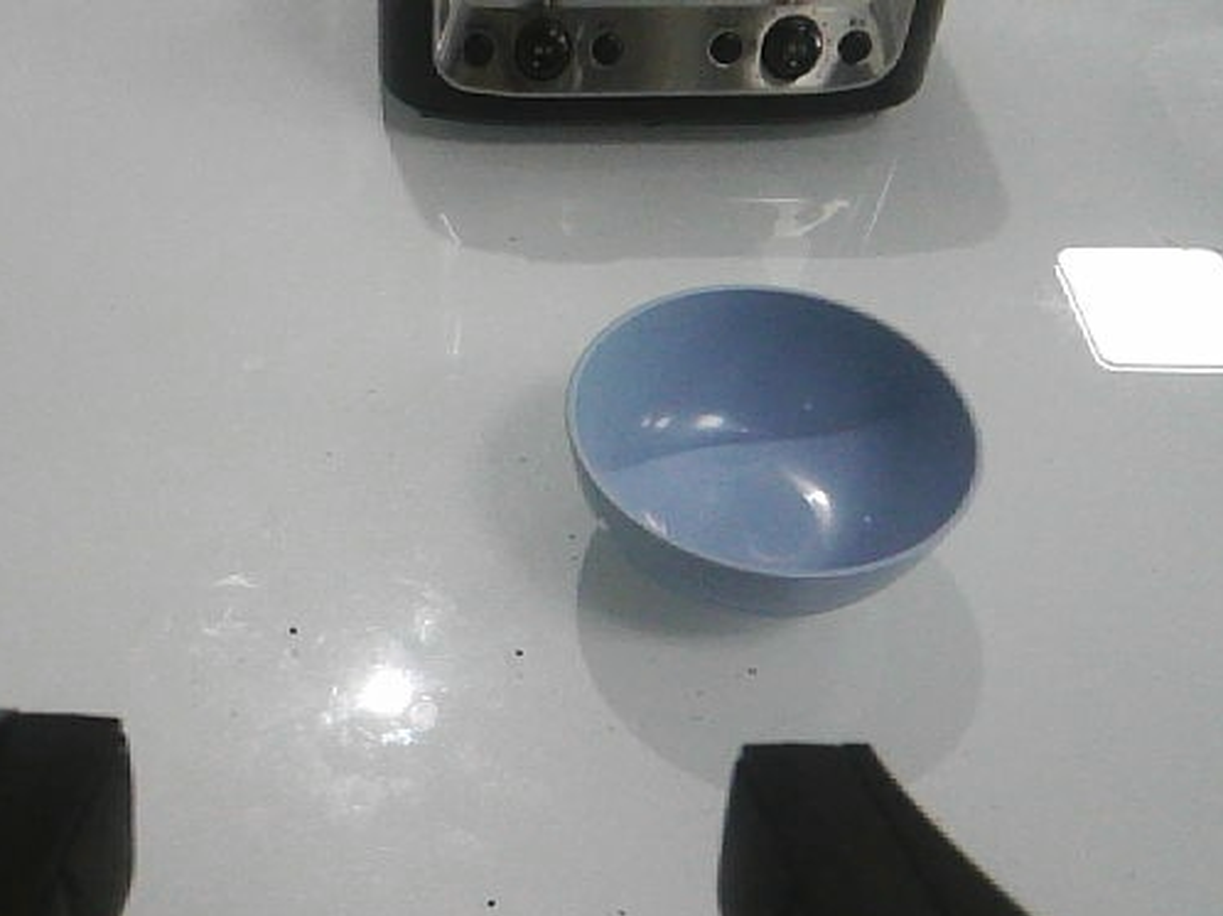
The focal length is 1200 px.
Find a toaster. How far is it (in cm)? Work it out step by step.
Pixel: (458, 60)
Edge pixels: (381, 61), (927, 61)
Apparent span = 927 - 381 = 546 px
True span ~ 25.8 cm
Distance = focal length * true span / apparent span = 1200 * 25.8 / 546 = 56.7 cm
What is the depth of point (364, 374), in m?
0.499
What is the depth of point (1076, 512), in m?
0.448
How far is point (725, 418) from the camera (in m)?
0.463
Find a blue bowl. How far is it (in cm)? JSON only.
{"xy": [779, 455], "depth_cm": 45.9}
